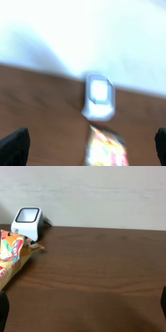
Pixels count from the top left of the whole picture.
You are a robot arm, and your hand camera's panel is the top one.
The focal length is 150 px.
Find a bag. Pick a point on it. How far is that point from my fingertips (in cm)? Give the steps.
Where the fingertips would meet: at (90, 136), depth: about 9.5 cm
Bag: at (107, 148), depth: about 44.1 cm
Forward = object depth - fingertip depth = 44.1 - 9.5 = 34.6 cm
Right of the fingertips: about 4.8 cm
Down from the fingertips: about 15.9 cm
Distance = sqrt(forward^2 + right^2 + down^2) = sqrt(34.6^2 + 4.8^2 + 15.9^2) = 38.4 cm
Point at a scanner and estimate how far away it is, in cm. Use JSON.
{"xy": [99, 95], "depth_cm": 49.3}
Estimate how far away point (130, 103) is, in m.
0.617
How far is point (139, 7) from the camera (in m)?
0.346
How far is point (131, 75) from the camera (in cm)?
56.4
